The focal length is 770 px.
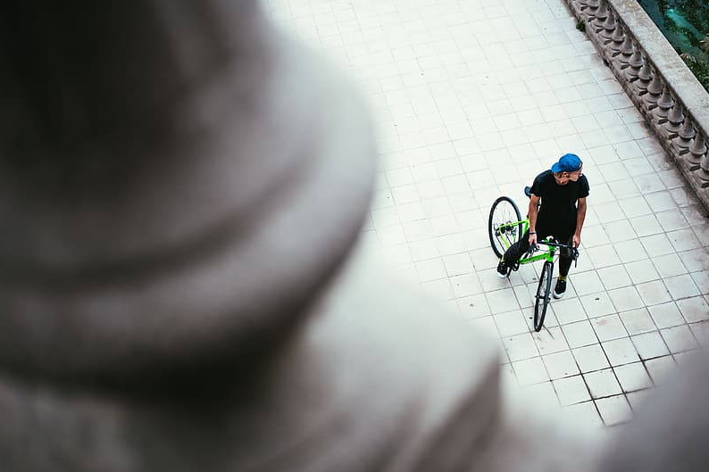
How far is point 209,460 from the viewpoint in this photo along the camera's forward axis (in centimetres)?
117

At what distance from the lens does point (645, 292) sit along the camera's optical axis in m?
7.07

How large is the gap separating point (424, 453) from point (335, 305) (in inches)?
12.3

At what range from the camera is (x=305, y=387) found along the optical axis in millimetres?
1200

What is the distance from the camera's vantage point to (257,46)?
89 cm

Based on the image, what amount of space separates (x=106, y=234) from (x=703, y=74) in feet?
32.4

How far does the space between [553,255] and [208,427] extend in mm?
5842

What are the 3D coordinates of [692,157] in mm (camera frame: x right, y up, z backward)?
(3490, 811, -7891)

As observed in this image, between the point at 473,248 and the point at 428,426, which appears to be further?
the point at 473,248

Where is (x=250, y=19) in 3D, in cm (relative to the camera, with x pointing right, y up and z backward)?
(-12, 25, -88)

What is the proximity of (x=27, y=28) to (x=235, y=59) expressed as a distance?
21 cm

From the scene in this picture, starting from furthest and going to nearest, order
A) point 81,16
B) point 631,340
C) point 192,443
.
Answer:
point 631,340 > point 192,443 > point 81,16

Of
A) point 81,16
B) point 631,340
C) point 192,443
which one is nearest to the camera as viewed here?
point 81,16

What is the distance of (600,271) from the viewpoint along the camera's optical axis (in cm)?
724

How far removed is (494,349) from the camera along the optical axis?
133 cm

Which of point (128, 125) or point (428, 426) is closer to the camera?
point (128, 125)

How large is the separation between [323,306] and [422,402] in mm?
220

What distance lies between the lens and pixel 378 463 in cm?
115

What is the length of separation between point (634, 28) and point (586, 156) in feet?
6.06

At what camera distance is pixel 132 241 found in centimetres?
83

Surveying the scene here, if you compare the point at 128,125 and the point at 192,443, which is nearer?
the point at 128,125

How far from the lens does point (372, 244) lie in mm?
7717

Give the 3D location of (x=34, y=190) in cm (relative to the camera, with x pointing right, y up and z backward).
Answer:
(-35, 5, -84)
